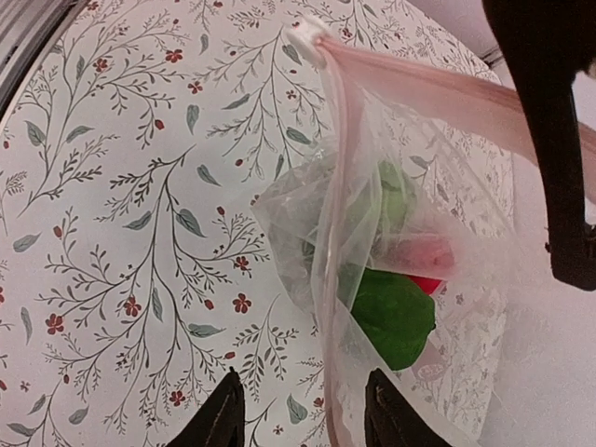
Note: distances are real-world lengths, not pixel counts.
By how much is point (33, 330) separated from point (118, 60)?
10.40 inches

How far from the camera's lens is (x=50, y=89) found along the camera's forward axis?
222 millimetres

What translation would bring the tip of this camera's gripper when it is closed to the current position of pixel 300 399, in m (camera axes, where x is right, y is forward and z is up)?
(0.000, 0.182, -0.121)

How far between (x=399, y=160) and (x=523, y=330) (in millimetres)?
346

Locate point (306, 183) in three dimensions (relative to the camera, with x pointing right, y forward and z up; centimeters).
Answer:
(0.7, 30.8, 3.6)

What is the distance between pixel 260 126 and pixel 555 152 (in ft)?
0.939

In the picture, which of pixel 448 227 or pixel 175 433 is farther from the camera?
pixel 448 227

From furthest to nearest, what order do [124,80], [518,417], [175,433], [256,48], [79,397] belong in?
[518,417] > [256,48] > [124,80] > [175,433] > [79,397]

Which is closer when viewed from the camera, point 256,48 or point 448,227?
point 256,48

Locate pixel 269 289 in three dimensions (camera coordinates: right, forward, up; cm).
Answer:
(-2.7, 28.3, -6.1)

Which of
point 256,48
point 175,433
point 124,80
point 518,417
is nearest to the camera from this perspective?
point 175,433

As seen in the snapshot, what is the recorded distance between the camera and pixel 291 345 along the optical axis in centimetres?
28.2

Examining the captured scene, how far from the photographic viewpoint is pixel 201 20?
0.297 metres

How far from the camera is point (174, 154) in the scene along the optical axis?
0.876 ft

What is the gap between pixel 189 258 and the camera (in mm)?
259

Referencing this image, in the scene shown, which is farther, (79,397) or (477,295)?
(477,295)

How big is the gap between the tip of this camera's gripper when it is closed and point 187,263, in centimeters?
19.1

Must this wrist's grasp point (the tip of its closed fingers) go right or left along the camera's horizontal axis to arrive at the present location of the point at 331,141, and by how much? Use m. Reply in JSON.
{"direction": "right", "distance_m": 0.033}

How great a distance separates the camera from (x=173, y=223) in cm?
25.8

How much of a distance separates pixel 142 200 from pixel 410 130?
13.14 inches

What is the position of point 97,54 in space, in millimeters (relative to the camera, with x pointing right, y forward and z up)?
(-204, 245, 169)

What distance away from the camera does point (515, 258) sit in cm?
45.6

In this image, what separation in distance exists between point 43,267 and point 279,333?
22.0cm

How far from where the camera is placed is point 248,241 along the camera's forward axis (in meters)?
0.282

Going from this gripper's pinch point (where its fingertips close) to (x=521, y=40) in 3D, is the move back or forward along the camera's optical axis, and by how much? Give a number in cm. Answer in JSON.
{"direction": "back", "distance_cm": 6.0}

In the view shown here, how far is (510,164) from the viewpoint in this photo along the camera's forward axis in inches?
19.86

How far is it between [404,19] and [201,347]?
0.565m
